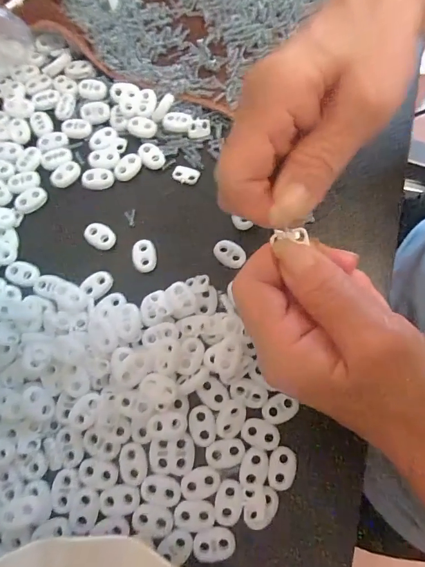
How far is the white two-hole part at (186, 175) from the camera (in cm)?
27.4
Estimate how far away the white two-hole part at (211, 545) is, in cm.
20.1
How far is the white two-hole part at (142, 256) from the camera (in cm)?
25.5
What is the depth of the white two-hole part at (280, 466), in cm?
21.3
